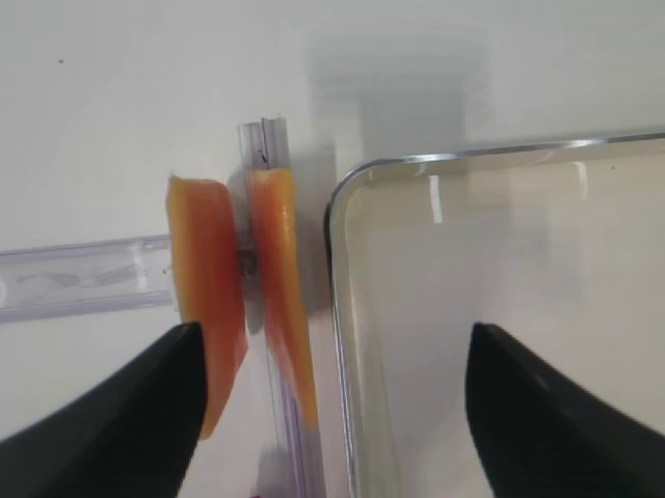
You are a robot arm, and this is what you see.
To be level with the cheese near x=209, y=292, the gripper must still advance 4.9 cm.
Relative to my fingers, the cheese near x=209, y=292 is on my left.
